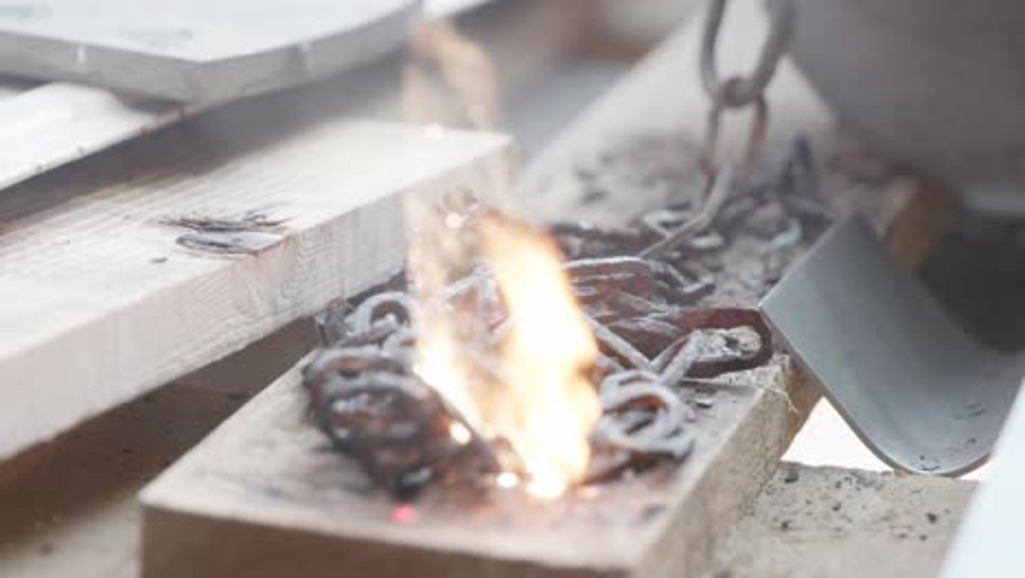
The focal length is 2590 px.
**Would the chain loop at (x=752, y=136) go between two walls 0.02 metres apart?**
no

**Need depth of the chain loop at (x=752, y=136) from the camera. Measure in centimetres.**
Approximately 136.7 centimetres.

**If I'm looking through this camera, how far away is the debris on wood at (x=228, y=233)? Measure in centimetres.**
Looks like 108.2 centimetres.

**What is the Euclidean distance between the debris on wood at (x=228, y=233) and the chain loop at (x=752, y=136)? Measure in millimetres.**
Estimated: 381 millimetres.

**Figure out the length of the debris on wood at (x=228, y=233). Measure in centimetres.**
Maybe 5.2 centimetres.

